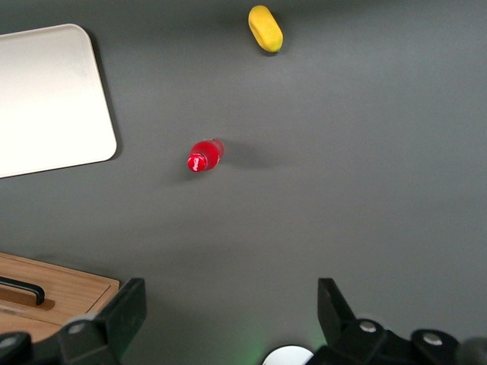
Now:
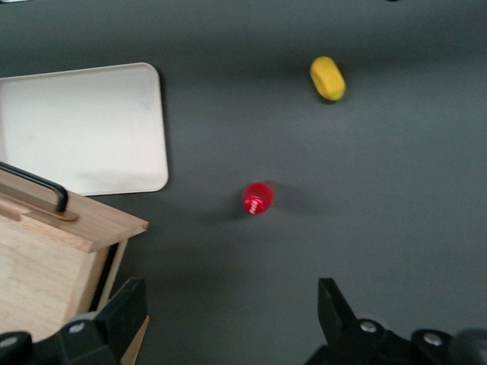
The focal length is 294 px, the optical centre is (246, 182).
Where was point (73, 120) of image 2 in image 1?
[4, 93]
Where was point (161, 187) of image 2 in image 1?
[112, 155]
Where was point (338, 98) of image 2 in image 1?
[277, 49]
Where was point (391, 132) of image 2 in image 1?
[332, 80]
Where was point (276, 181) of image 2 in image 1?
[225, 138]
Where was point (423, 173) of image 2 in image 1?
[364, 118]
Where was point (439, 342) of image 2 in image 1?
on the gripper
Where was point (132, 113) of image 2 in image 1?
[68, 81]
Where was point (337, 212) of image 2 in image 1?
[286, 163]
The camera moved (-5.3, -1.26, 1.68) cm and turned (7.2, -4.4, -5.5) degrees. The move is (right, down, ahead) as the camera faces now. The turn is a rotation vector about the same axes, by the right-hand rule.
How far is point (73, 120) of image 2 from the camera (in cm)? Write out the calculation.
In image 1: (4, 93)
Lens distortion: small
With the camera's turn undone = (4, 93) rotated by (-7.2, 4.4, 5.5) degrees = (53, 116)
Parallax in x = 53 - 73 = -20 px
Pixels from centre = 53 - 246 = -193 px
Depth = (focal length × move right - pixels from centre × move ahead) / parallax = (294 × (-5.3) - (-193) × 1.68) / (-20) = (-1558.2 - (-324.24)) / (-20) = -1233.96 / (-20) = 61.7 cm
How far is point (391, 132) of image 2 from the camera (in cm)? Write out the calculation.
In image 1: (332, 80)
Lens distortion: small
With the camera's turn undone = (332, 80) rotated by (-7.2, 4.4, 5.5) degrees = (361, 127)
Parallax in x = 361 - 391 = -30 px
Pixels from centre = 361 - 246 = 115 px
Depth = (focal length × move right - pixels from centre × move ahead) / parallax = (294 × (-5.3) - 115 × 1.68) / (-30) = (-1558.2 - 193.2) / (-30) = -1751.4 / (-30) = 58.4 cm
